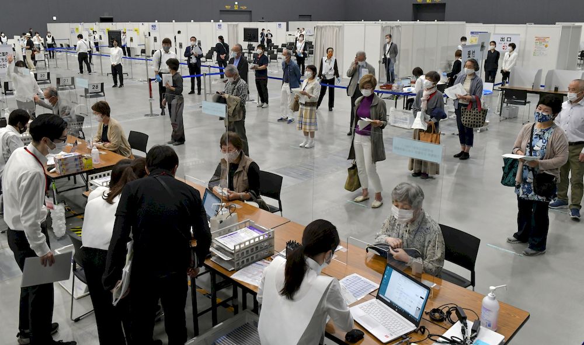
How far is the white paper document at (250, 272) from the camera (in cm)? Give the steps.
Endpoints: (264, 259), (251, 285)
Real size: about 20.8 cm
Size in pixels = sqrt((264 - 251)^2 + (285 - 259)^2) = 29 px
Focal length: about 490 px
Depth = focal length * real size / size in pixels = 490 * 20.8 / 29 = 351.4 cm
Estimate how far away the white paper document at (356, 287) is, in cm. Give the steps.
Endpoints: (345, 301), (378, 284)
Real size: about 24.9 cm
Size in pixels = sqrt((378 - 345)^2 + (301 - 284)^2) = 37 px
Depth = focal length * real size / size in pixels = 490 * 24.9 / 37 = 329.8 cm
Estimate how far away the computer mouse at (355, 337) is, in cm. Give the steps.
Endpoints: (344, 336), (364, 336)
Real size: about 10.9 cm
Size in pixels = 364 - 344 = 20 px
Depth = focal length * real size / size in pixels = 490 * 10.9 / 20 = 267.1 cm
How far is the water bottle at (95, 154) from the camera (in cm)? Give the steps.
Endpoints: (94, 145), (96, 164)
Real size: about 22.9 cm
Size in pixels = sqrt((96 - 94)^2 + (164 - 145)^2) = 19 px
Depth = focal length * real size / size in pixels = 490 * 22.9 / 19 = 590.6 cm
